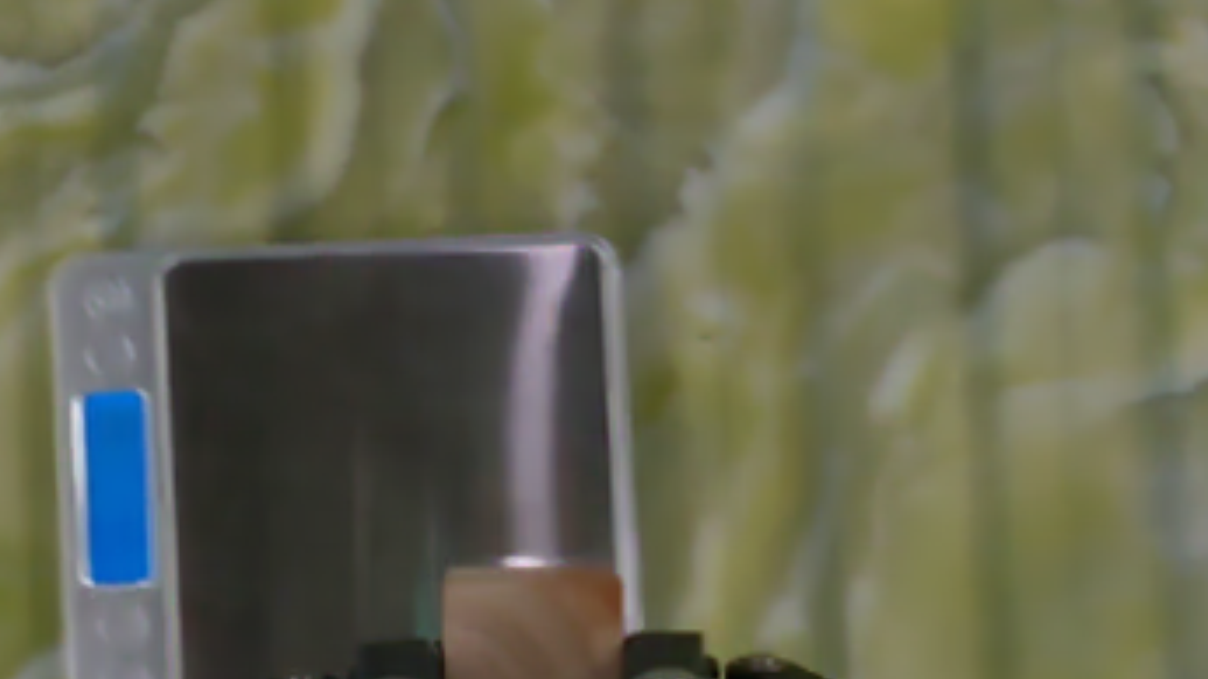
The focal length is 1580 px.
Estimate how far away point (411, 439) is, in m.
0.351
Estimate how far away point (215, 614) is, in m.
0.351
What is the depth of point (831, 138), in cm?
37.0
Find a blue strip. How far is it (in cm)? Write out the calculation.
Pixel: (113, 411)
Edge pixels: (112, 393), (119, 585)
Size in pixels = sqrt((119 - 112)^2 + (585 - 393)^2) = 192 px
Physical size ≈ 4.3 cm
Distance = focal length * physical size / size in pixels = 1580 * 4.3 / 192 = 35.4 cm
